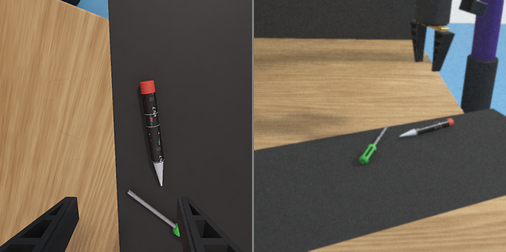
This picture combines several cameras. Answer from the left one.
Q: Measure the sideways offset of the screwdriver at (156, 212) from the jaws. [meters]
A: 0.023 meters to the right
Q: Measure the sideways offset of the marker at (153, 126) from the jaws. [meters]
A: 0.018 meters to the right
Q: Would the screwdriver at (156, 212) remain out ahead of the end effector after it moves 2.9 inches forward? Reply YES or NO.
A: YES
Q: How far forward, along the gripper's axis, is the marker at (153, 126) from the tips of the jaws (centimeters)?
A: 11.0 centimeters
